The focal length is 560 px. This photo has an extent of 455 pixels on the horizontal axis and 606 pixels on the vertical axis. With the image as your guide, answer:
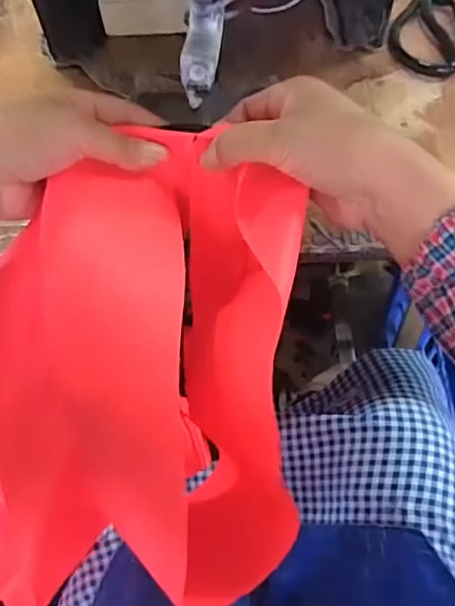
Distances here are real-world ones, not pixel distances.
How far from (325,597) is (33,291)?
31.0cm

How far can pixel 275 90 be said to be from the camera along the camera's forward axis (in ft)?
1.11

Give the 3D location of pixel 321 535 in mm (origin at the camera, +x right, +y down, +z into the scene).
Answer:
(74, 182, 439)

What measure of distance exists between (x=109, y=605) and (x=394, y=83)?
0.48 meters

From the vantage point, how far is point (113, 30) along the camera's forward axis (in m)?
0.52

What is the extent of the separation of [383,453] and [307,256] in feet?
0.52

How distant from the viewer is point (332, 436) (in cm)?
45.1

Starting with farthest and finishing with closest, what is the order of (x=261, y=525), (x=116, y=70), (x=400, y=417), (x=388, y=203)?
(x=116, y=70) > (x=400, y=417) > (x=261, y=525) > (x=388, y=203)

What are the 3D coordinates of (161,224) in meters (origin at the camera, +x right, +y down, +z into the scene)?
(-0.038, -0.045, 0.327)

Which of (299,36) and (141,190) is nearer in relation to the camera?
(141,190)

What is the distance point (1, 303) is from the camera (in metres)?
0.32

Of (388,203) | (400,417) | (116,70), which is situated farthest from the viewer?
(116,70)

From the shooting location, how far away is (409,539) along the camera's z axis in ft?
1.29

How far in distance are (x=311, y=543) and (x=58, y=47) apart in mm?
474

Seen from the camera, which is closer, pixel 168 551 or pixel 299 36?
pixel 168 551

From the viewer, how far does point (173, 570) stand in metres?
0.31

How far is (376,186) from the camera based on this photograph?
29.9 centimetres

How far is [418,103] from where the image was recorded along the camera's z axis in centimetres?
47.3

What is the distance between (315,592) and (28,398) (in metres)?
0.27

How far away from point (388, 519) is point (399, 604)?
5.6cm

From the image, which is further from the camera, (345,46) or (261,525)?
(345,46)

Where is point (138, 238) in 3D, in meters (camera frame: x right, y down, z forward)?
(-0.050, -0.036, 0.317)

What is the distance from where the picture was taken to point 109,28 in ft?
1.71
